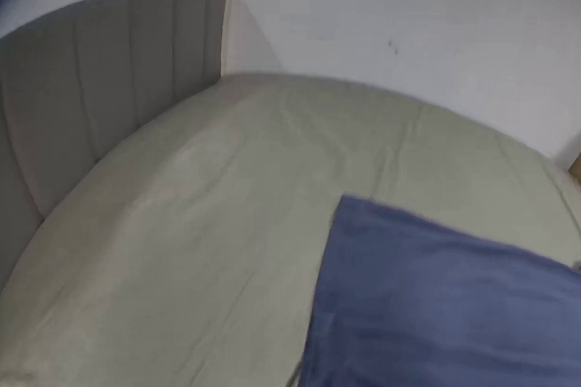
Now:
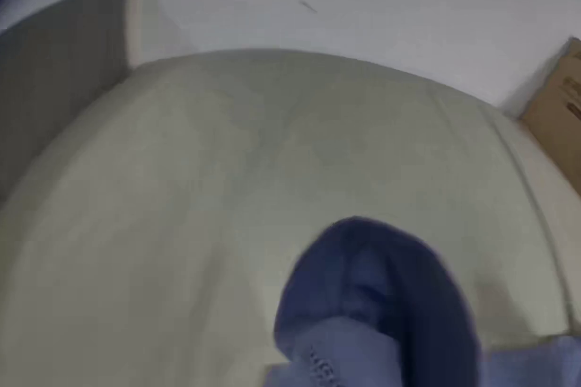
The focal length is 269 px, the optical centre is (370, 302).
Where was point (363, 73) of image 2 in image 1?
[443, 120]
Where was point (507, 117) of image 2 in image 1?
[560, 169]
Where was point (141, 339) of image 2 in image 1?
[303, 310]
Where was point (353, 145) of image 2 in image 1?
[452, 188]
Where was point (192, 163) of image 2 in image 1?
[328, 178]
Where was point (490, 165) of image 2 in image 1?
[551, 215]
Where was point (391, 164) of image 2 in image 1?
[482, 207]
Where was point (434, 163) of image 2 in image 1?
[511, 210]
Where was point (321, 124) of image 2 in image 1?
[424, 165]
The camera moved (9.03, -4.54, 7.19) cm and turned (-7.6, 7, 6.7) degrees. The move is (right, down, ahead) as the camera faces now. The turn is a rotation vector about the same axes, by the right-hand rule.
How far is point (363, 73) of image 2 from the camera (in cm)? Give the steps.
In image 1: (443, 120)
Lens distortion: too large to triangulate
Depth ≈ 54.8 cm
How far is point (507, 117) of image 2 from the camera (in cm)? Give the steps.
In image 1: (560, 169)
Lens distortion: too large to triangulate
Depth ≈ 80.0 cm
